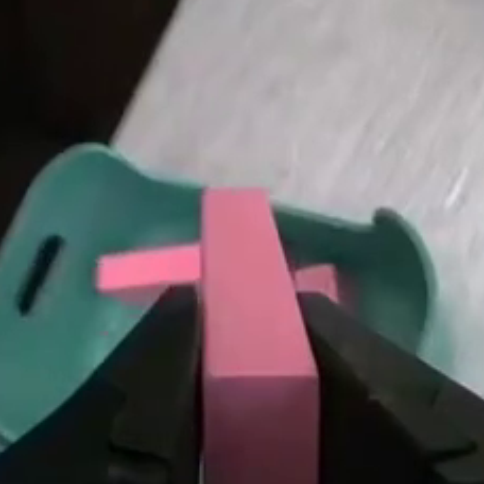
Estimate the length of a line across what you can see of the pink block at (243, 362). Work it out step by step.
True size ≈ 1.3 cm
Endpoints: (204, 362), (313, 362)
Apparent size = 313 - 204 = 109 px
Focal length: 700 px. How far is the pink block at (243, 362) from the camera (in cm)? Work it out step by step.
Distance from the camera = focal length × true size / apparent size = 700 × 1.3 / 109 = 8.3 cm
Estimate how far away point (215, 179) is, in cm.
30.1
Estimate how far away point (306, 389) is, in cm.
8.1
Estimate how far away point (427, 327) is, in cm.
18.0
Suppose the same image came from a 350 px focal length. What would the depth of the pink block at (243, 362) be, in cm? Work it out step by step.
Distance from the camera = focal length × true size / apparent size = 350 × 1.3 / 109 = 4.2 cm
